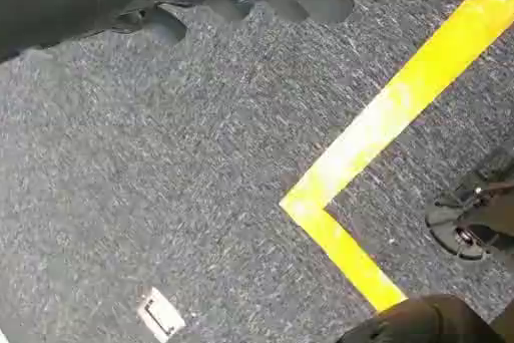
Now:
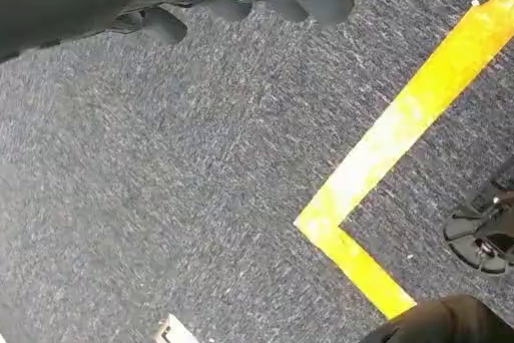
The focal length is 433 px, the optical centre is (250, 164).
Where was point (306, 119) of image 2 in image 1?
[296, 102]
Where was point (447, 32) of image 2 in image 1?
[441, 21]
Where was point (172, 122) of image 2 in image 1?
[162, 98]
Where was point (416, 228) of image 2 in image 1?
[399, 213]
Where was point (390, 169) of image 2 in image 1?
[377, 155]
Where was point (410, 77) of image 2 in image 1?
[402, 64]
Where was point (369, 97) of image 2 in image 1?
[360, 83]
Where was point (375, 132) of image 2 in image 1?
[364, 118]
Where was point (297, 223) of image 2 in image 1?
[282, 203]
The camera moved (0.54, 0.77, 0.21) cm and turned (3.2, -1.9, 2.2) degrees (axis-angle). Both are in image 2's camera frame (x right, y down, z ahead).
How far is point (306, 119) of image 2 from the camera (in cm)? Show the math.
Same point in image 1: (296, 102)
Lens distortion: small
Corrected for the turn = (296, 102) rotated by (-3.2, 1.9, -2.2) degrees = (308, 124)
Shift in y = 124 - 119 = 5 px, too small to triangulate
Depth: about 73.7 cm
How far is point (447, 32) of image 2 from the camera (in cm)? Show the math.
Same point in image 1: (441, 21)
Lens distortion: small
Corrected for the turn = (441, 21) rotated by (-3.2, 1.9, -2.2) degrees = (450, 38)
Shift in y = 38 - 32 = 6 px, too small to triangulate
Depth: about 59.6 cm
